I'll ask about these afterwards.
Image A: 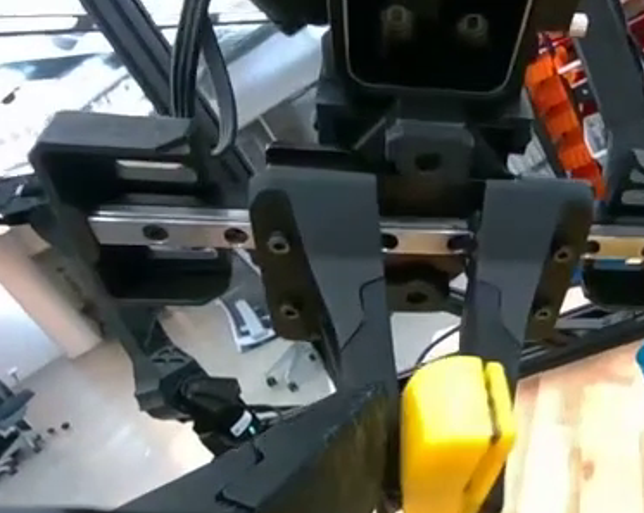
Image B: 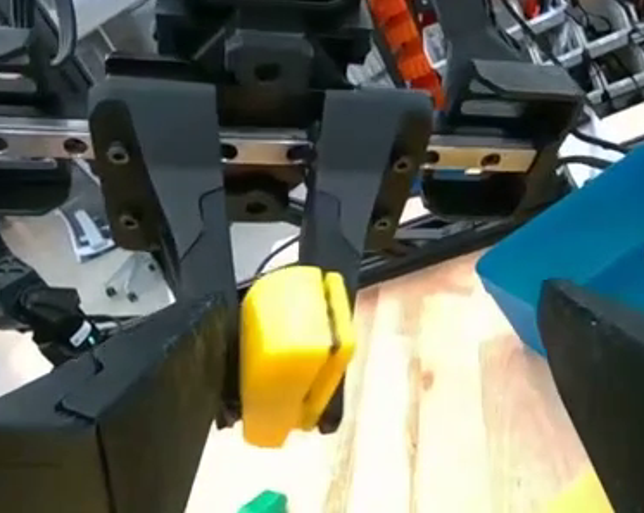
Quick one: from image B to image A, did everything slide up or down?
down

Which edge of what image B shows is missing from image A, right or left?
right

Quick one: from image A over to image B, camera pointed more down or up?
down

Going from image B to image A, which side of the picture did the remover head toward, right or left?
right

